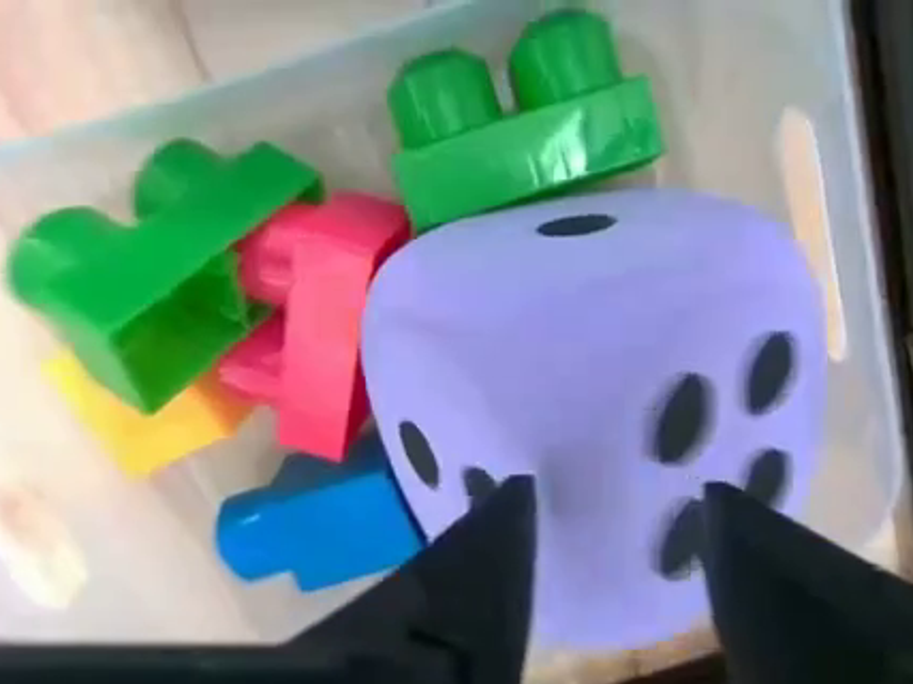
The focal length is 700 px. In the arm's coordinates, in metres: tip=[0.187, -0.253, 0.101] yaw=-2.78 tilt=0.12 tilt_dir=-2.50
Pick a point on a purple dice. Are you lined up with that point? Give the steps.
Purple dice: at (586, 407)
Spot straight below the gripper: (614, 487)
Offset right in the image: about -0.005 m
Offset up in the image: about 0.014 m
Image right, in the arm's axes = (cos(yaw), sin(yaw)) = (cos(-2.78), sin(-2.78)) = (-0.935, -0.354)
Image up, in the arm's axes = (-sin(yaw), cos(yaw)) = (0.354, -0.935)
Move = offset right * image right + offset up * image up = -0.005 * (-0.935, -0.354) + 0.014 * (0.354, -0.935) = (0.010, -0.011) m
Goal = tip + move = (0.187, -0.253) + (0.010, -0.011) = (0.197, -0.264) m
Distance to move = sqrt(0.010^2 + (-0.011)^2) = 0.015 m
Lined up (within 0.02 m)? 0.015 < 0.02, so yes
